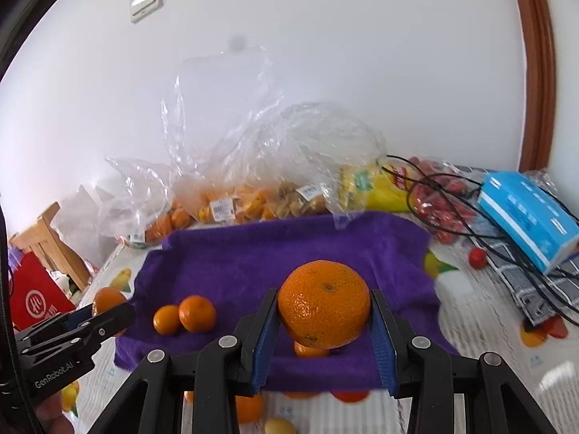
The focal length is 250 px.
If the image were flipped vertically, which would be further left, the blue tissue pack or the large orange near <323, 299>? the large orange
If x runs from the photo's left edge rightward, is the smaller orange near <196, 311>'s x minus the blue tissue pack's x negative? yes
If an editor dragged the two together until they overlapped, respecting occlusion by depth, which of the large orange near <323, 299> or the blue tissue pack would get covered? the blue tissue pack
In the OpenGL convention, where the camera looks down the negative z axis, which object has the more negative z value, the blue tissue pack or the large orange near <323, 299>? the blue tissue pack
From the camera's view, can you rule out the smaller orange near <196, 311> being to the left of the large orange near <323, 299>? no
